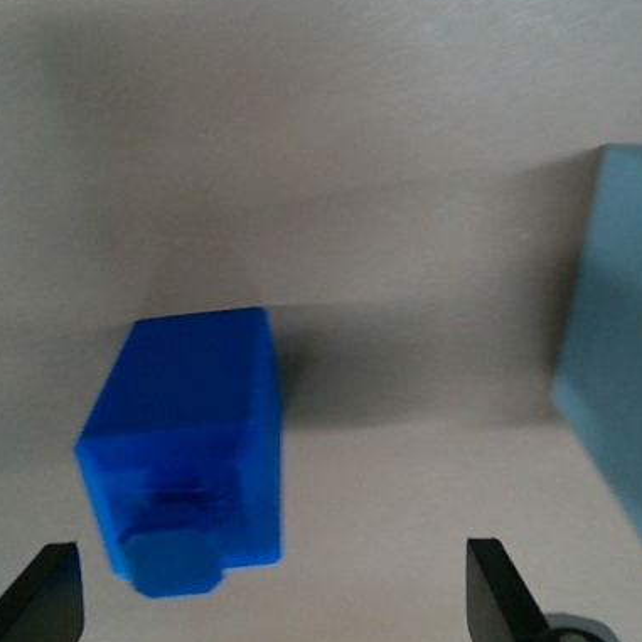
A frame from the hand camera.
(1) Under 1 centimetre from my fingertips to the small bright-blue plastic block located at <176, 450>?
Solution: no
